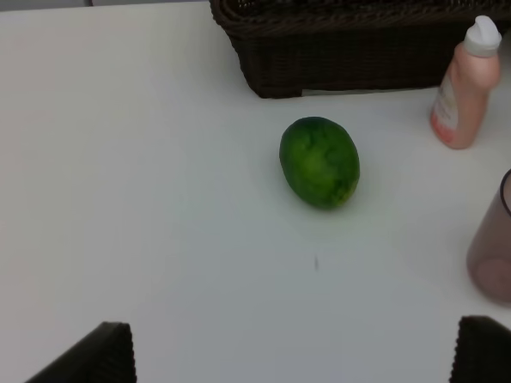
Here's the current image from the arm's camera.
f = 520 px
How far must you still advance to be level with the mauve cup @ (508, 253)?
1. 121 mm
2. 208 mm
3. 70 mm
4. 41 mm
2
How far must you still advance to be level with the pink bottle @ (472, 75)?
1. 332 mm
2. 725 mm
1
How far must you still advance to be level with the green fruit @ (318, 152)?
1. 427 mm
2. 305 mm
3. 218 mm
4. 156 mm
2
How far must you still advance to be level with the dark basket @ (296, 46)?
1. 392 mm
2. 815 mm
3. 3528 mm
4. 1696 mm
1
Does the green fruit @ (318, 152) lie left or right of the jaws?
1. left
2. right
2
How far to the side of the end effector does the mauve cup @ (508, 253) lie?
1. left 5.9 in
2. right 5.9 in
2
